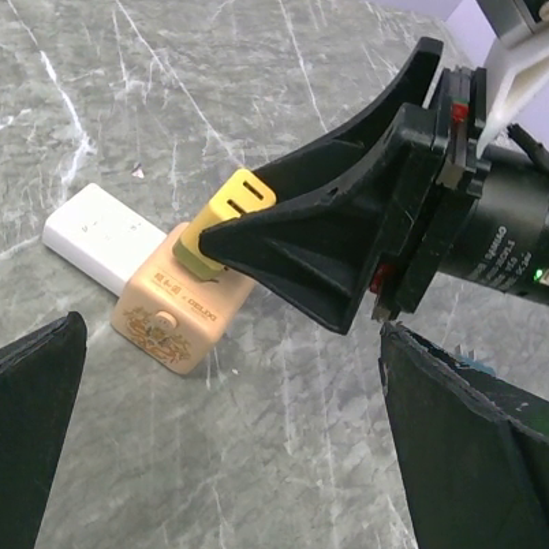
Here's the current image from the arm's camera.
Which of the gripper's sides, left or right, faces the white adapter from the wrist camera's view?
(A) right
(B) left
B
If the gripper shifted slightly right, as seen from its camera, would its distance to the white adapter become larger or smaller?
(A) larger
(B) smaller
A
